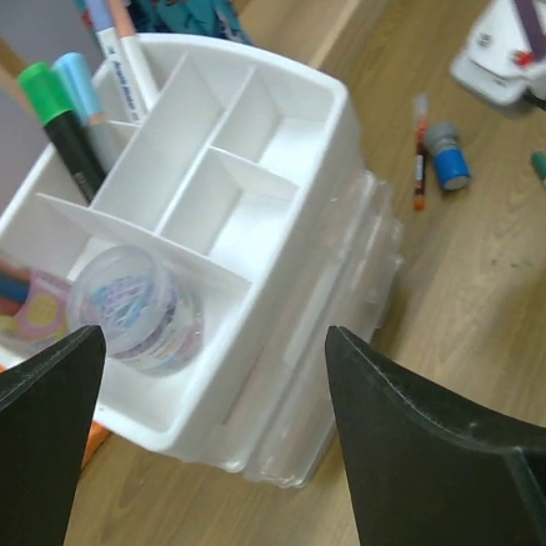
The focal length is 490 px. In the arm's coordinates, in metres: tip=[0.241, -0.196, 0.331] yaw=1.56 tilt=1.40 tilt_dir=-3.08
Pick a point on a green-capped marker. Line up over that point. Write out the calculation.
Green-capped marker: pixel (46, 94)
Spot straight below the gripper: (379, 471)
Offset right in the picture ≈ -0.125 m
Offset up in the picture ≈ 0.188 m
Picture right, in the arm's axes = (cos(yaw), sin(yaw)) = (cos(1.56), sin(1.56)) = (0.011, 1.000)
Picture up, in the arm's axes = (-sin(yaw), cos(yaw)) = (-1.000, 0.011)
Move = offset right · picture right + offset up · picture up = -0.125 · (0.011, 1.000) + 0.188 · (-1.000, 0.011) = (-0.189, -0.123) m
Goal = tip + move = (0.241, -0.196) + (-0.189, -0.123) = (0.052, -0.319) m
Distance to move = √((-0.189)² + (-0.123)²) = 0.225 m
Lined up already (within 0.02 m)? 0.225 ≥ 0.02, so no
